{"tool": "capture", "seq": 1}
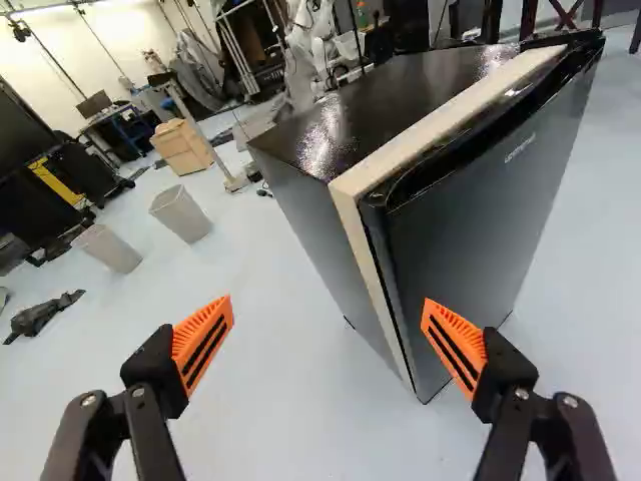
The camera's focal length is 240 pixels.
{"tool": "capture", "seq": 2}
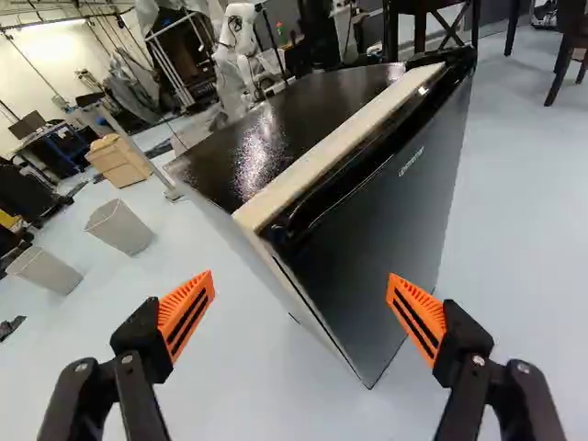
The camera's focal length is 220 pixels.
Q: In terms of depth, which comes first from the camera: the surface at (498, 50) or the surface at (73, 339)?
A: The surface at (73, 339)
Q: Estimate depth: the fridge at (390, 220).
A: Approximately 0.34 m
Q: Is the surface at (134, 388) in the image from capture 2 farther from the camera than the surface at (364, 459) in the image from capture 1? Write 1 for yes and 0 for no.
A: 0
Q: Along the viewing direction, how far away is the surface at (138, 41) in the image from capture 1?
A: Approximately 5.01 m
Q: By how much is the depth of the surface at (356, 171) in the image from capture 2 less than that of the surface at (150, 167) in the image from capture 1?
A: 4.18 m
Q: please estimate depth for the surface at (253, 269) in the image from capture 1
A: Approximately 1.41 m
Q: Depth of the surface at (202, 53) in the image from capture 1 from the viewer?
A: Approximately 5.51 m
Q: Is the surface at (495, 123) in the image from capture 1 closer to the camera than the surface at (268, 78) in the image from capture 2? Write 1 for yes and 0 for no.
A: 1
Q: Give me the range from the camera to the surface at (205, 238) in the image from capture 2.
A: Approximately 1.56 m
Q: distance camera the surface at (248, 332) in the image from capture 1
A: Approximately 1.11 m
